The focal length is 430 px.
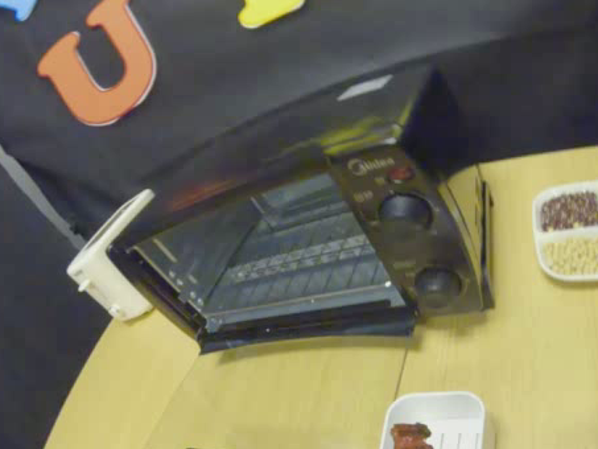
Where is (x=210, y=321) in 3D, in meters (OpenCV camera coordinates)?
(-0.109, 0.125, 0.489)

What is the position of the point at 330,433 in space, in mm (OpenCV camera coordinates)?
(19, 202, 322)

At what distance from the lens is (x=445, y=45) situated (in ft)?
1.839

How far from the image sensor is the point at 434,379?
31.5 cm

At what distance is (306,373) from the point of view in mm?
399

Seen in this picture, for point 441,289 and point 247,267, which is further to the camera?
point 247,267

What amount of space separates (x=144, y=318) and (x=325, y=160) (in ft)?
1.900

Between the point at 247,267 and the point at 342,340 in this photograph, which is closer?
the point at 342,340

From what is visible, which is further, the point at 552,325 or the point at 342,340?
the point at 342,340

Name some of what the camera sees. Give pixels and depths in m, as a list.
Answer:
- black toaster oven (339, 238): 0.515 m
- small white rectangular tray (464, 436): 0.243 m

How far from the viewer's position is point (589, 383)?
234 mm

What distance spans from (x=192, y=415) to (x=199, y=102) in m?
0.596

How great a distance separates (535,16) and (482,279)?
479 mm

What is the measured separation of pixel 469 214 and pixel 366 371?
0.610ft

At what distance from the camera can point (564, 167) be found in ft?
1.590

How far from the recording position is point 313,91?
67.6cm

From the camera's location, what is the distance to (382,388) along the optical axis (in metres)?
0.334

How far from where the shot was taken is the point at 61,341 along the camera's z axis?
807 millimetres
